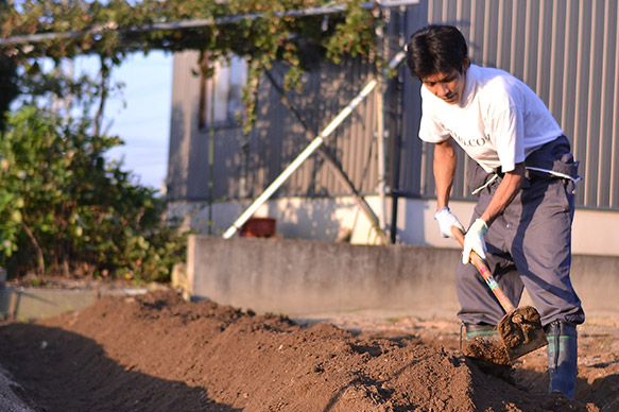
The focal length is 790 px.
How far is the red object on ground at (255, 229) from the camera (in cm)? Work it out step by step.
Endpoints: (239, 231), (276, 232)
True size ~ 39.0 cm
Size in the image = sqrt((276 - 239)**2 + (232 - 231)**2) = 37 px
Depth = focal length * true size / size in the image = 790 * 39.0 / 37 = 832.7 cm
